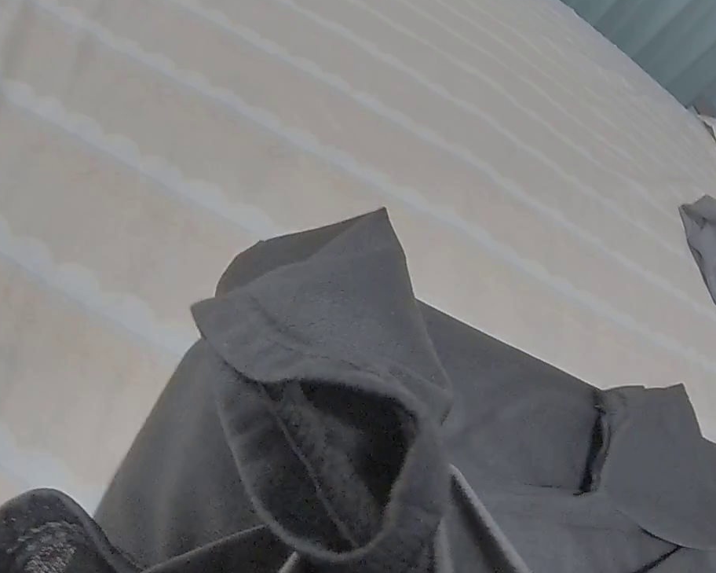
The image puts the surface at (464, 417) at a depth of 21.2 centimeters.
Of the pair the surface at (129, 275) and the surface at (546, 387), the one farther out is the surface at (546, 387).
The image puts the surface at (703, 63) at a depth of 109.3 centimeters.
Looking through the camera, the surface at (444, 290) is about 25.1 centimeters away.
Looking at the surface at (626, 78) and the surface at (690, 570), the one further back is the surface at (626, 78).
